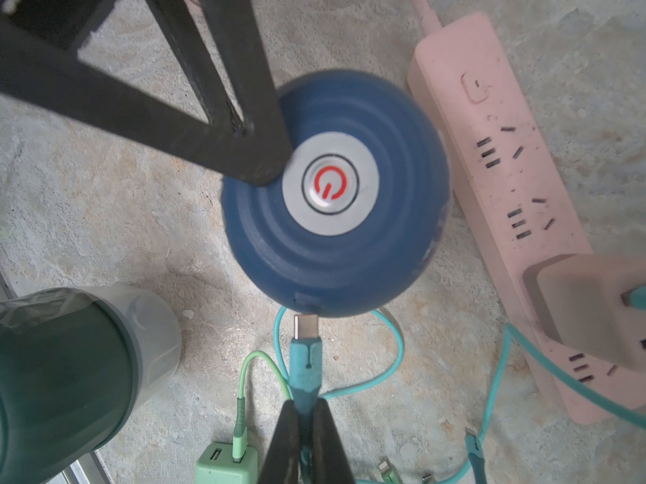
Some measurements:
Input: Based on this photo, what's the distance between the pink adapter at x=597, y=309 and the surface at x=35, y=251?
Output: 0.372 meters
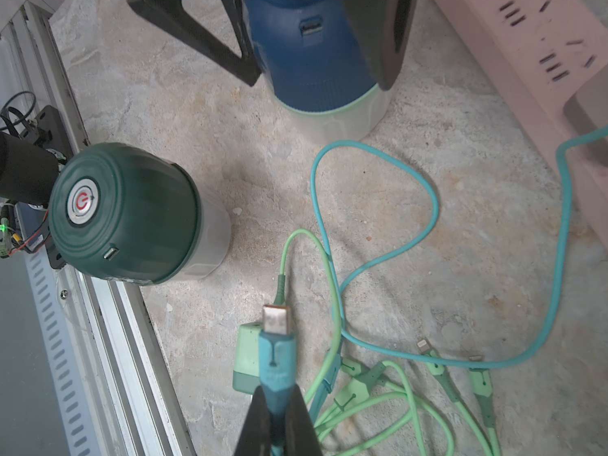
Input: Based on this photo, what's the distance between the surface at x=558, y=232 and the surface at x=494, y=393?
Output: 0.103 meters
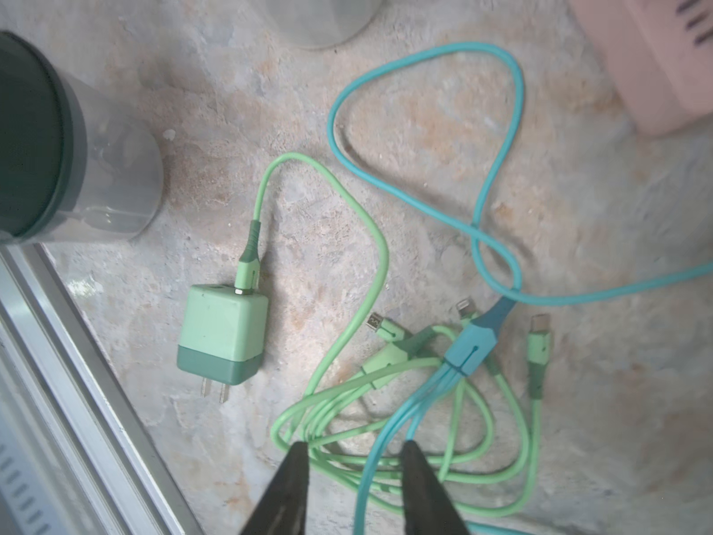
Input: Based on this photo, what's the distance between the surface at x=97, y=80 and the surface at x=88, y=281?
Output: 0.129 meters
